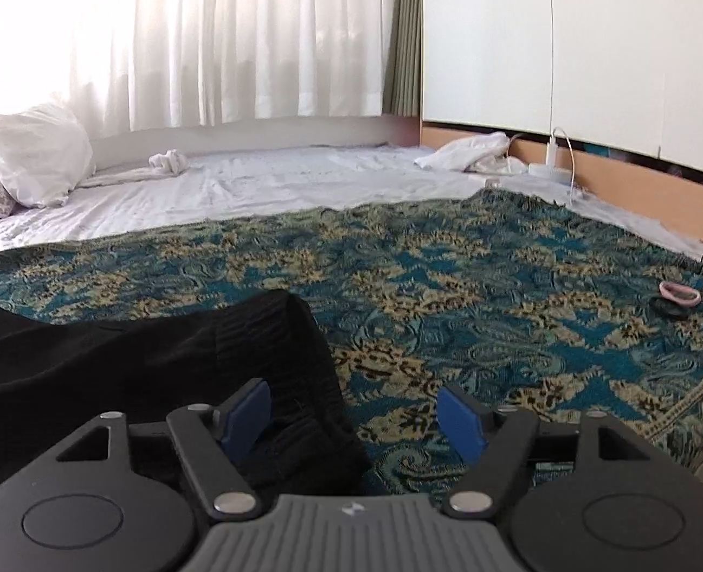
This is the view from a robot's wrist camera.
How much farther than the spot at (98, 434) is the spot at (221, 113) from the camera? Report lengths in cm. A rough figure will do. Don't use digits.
One hundred forty-six centimetres.
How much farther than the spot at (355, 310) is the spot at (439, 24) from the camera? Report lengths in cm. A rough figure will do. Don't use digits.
One hundred two centimetres.
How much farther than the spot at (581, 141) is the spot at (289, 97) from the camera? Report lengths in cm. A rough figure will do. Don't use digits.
Seventy centimetres.
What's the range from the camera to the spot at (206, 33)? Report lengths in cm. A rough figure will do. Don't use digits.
One hundred thirty-eight centimetres.
